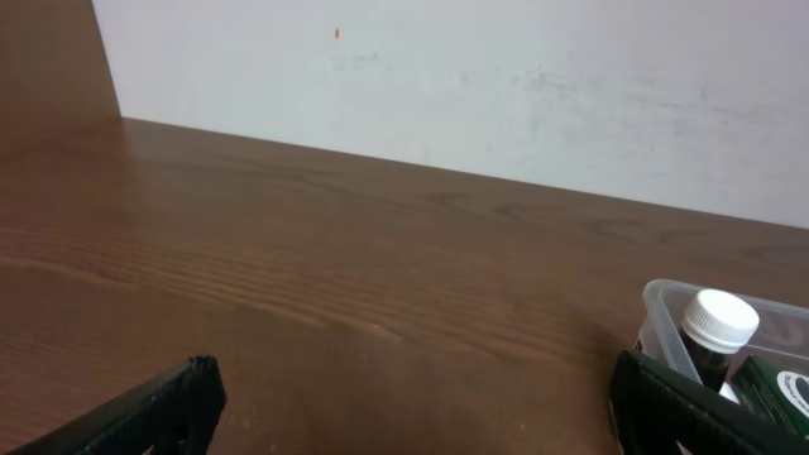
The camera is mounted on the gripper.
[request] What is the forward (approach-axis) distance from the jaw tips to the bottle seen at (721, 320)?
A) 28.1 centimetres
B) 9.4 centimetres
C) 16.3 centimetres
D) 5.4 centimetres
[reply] B
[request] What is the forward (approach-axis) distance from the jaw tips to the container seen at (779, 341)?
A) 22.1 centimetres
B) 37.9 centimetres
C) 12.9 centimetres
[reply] C
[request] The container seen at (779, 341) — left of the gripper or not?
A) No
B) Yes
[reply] A
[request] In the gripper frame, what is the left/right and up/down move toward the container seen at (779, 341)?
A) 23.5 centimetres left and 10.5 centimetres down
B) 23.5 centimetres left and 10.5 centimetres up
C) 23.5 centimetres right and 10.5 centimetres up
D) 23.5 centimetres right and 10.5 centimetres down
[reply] D
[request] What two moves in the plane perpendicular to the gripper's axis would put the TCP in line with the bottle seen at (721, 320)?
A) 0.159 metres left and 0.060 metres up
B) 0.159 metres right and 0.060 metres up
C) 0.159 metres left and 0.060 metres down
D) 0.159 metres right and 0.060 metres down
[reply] D
